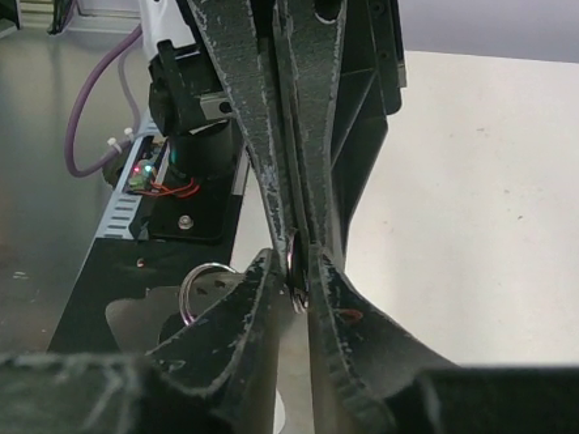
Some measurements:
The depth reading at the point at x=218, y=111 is 490mm.
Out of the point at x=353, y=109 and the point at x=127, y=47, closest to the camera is the point at x=353, y=109.
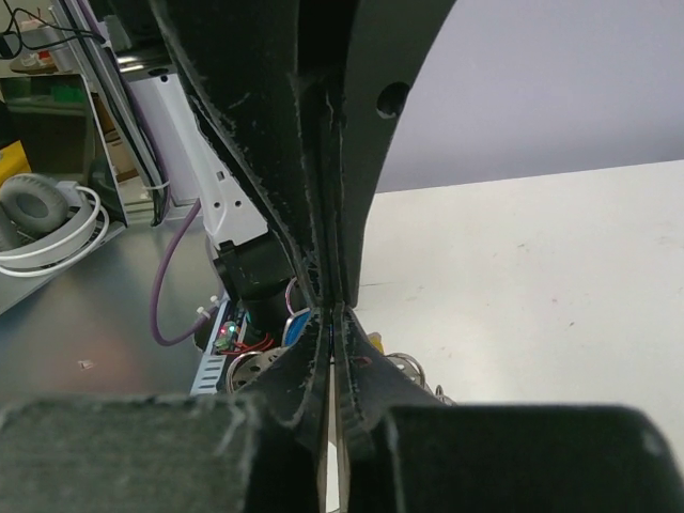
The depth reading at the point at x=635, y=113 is 671mm.
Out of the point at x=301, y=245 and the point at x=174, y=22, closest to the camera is the point at x=174, y=22.
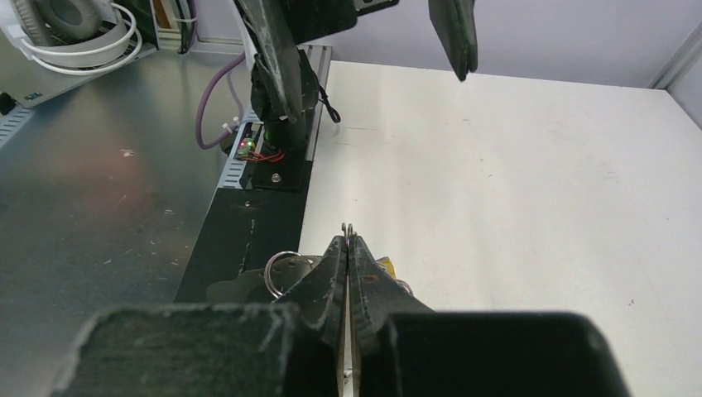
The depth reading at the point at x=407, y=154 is 562mm.
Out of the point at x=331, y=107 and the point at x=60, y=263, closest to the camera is the point at x=60, y=263.
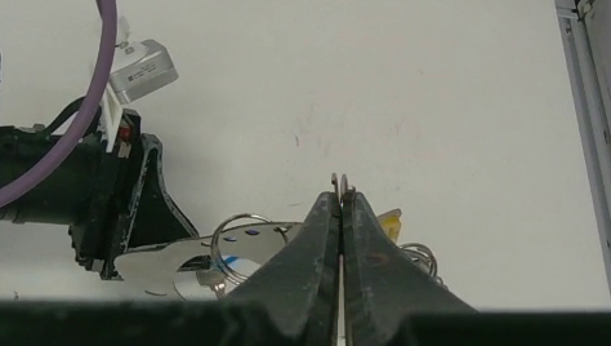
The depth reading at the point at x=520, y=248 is 493mm.
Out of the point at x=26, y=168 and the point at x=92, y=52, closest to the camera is the point at x=26, y=168.
